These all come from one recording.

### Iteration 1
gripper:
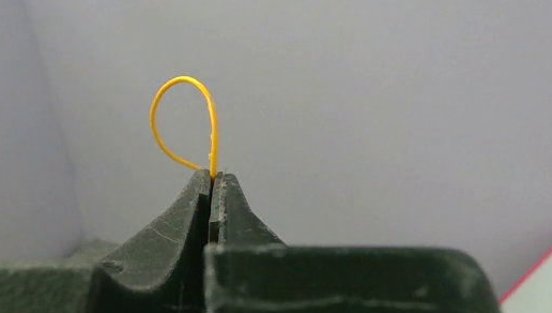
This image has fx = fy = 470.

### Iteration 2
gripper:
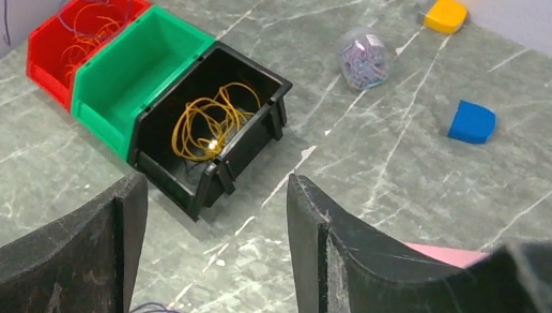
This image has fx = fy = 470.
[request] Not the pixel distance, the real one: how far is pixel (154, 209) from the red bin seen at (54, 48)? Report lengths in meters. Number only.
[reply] 0.298
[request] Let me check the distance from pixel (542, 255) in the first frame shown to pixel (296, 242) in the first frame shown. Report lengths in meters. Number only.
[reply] 0.368
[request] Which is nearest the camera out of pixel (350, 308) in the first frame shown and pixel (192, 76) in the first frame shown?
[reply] pixel (350, 308) in the first frame shown
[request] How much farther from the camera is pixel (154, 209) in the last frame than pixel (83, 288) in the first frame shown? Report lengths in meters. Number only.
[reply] 0.518
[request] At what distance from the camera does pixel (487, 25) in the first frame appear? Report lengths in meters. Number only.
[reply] 0.572
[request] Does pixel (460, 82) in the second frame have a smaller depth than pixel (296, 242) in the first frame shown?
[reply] Yes.
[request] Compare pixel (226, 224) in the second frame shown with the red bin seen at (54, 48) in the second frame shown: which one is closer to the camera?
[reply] pixel (226, 224) in the second frame shown
